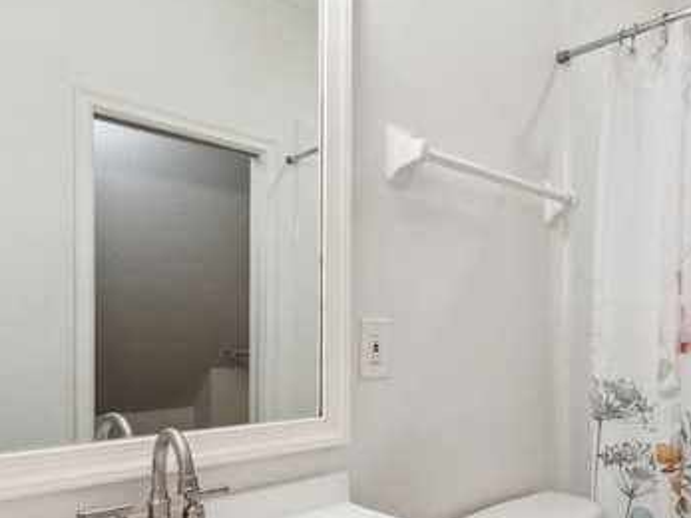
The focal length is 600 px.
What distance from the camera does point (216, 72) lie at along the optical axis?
1.16m

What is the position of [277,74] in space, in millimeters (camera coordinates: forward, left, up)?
(1211, 117, 339)

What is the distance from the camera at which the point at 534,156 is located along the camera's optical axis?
1654 millimetres

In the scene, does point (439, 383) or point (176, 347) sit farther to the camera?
point (439, 383)

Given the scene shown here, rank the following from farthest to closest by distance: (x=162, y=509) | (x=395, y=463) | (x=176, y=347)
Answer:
(x=395, y=463) > (x=176, y=347) > (x=162, y=509)

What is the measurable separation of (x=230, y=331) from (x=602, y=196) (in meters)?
0.99

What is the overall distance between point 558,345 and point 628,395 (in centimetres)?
29

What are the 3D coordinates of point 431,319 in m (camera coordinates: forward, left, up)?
(1.35, -0.20, -0.14)

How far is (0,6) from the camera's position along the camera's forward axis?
3.14 feet

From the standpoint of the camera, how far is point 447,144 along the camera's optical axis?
4.71 feet

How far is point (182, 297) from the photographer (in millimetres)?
1079

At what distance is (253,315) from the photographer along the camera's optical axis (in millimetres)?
1145

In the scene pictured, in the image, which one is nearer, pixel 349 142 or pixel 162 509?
pixel 162 509

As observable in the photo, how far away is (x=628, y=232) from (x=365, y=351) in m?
0.76

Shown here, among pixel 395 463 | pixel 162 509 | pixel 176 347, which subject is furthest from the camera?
pixel 395 463

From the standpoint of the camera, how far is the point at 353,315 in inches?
48.2

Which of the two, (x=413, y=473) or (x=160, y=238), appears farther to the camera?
(x=413, y=473)

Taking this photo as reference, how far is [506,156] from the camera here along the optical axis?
1580mm

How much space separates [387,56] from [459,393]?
767 mm

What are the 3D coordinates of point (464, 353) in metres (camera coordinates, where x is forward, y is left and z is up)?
(1.41, -0.29, -0.23)

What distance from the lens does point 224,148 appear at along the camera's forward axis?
1152 mm

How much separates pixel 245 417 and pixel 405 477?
0.40 metres

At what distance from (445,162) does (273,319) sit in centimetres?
49
